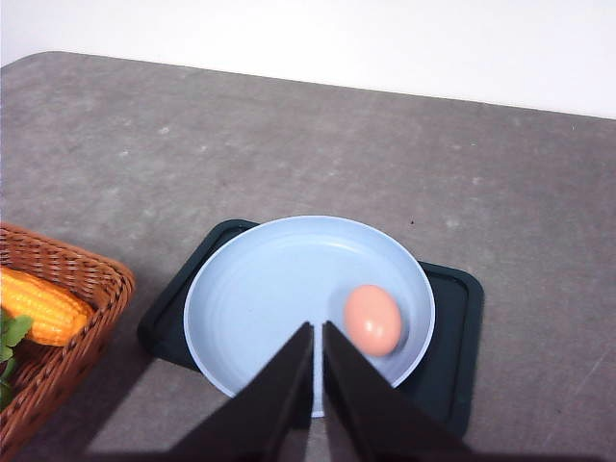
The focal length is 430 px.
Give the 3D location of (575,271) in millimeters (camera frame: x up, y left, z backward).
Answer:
(-39, -242, -409)

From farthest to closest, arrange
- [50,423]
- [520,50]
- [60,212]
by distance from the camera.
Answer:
[520,50]
[60,212]
[50,423]

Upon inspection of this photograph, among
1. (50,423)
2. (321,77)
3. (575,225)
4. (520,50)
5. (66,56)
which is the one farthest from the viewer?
(66,56)

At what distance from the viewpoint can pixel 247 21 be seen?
27.62 inches

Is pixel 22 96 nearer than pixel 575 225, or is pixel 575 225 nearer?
pixel 575 225

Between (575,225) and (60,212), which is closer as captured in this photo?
(575,225)

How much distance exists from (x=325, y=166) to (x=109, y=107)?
0.378m

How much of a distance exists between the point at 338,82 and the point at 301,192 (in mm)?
290

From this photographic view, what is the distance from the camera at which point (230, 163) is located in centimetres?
56.0

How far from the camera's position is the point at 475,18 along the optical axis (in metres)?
0.591

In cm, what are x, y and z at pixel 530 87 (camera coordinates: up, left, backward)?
(20.4, -30.5, -62.3)

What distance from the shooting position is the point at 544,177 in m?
0.518

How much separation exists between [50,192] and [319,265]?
1.140 feet

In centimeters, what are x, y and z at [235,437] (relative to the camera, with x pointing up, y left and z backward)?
(-3.3, 1.3, -6.9)

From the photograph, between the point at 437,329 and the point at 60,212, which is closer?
the point at 437,329

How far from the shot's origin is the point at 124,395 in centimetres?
33.2

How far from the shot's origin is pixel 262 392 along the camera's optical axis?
8.3cm

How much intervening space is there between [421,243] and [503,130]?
0.263 metres

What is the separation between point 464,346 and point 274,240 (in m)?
0.193

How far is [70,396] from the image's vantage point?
1.090 ft

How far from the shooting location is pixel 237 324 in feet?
1.197

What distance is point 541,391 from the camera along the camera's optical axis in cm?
32.5

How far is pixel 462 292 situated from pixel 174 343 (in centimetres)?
25.2
